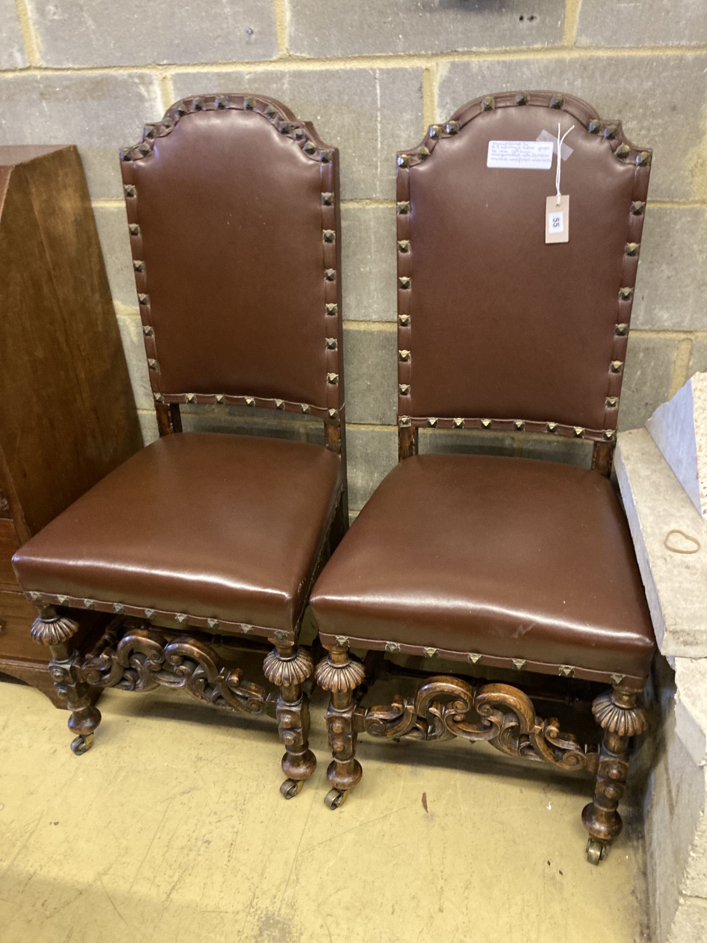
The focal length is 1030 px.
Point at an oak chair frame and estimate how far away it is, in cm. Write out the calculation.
Position in the image: (491, 697)
Opposite edges: (480, 737), (536, 92)
Span in the image = √((536 - 480)² + (737 - 92)²) = 647 px
Actual span ≈ 98.9 cm
Distance from the camera = focal length · actual span / span in the image = 1030 · 98.9 / 647 = 157.4 cm
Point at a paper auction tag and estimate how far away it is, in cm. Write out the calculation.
Position in the image: (520, 155)
Opposite edges: (488, 154), (551, 155)
Span in the image = √((551 - 488)² + (155 - 154)²) = 63 px
Actual span ≈ 9.9 cm
Distance from the camera = focal length · actual span / span in the image = 1030 · 9.9 / 63 = 161.9 cm
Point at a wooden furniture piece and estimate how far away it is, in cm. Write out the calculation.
Position in the image: (498, 510)
Opposite edges: (526, 97), (588, 855)
Span in the image = √((588 - 526)² + (855 - 97)²) = 761 px
Actual span ≈ 117.5 cm
Distance from the camera = focal length · actual span / span in the image = 1030 · 117.5 / 761 = 159.0 cm
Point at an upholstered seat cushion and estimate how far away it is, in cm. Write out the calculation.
Position in the image: (491, 568)
Opposite edges: (336, 551), (641, 584)
Span in the image = √((641 - 336)² + (584 - 551)²) = 307 px
Actual span ≈ 44.6 cm
Distance from the camera = focal length · actual span / span in the image = 1030 · 44.6 / 307 = 149.6 cm
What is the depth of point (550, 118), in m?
1.555
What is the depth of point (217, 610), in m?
1.552
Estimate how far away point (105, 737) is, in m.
1.848
